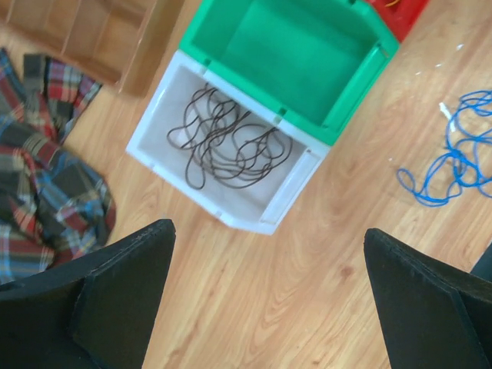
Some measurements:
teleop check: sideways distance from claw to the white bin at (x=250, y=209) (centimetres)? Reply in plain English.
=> The left-right offset of the white bin with respect to the end effector is 2.4 centimetres left.
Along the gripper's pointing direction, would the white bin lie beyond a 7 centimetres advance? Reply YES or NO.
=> YES
